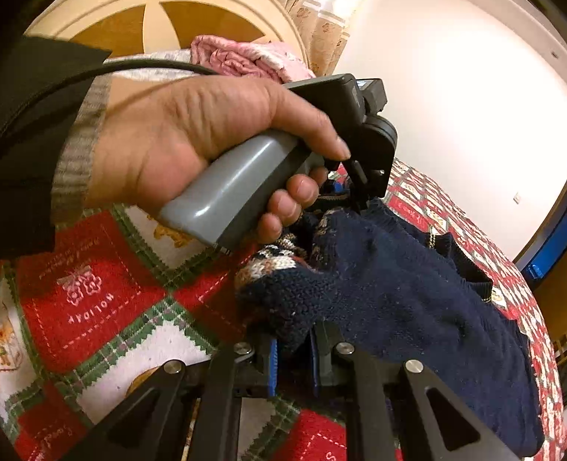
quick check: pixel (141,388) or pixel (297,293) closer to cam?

Of pixel (141,388) and pixel (297,293), the lower depth value goes to pixel (141,388).

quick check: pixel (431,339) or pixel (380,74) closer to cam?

Of pixel (431,339) and pixel (380,74), the lower depth value goes to pixel (431,339).

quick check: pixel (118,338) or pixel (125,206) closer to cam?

Of pixel (118,338) and pixel (125,206), the lower depth value goes to pixel (118,338).

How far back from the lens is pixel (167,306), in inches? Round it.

The estimated depth of pixel (167,306) from the camera is 4 inches.

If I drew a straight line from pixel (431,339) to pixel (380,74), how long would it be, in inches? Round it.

Straight-line distance, pixel (431,339) to pixel (380,74): 81 inches.

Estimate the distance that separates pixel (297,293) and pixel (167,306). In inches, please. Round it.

Measured in 3D, the distance from pixel (297,293) to pixel (167,306) is 3 inches.

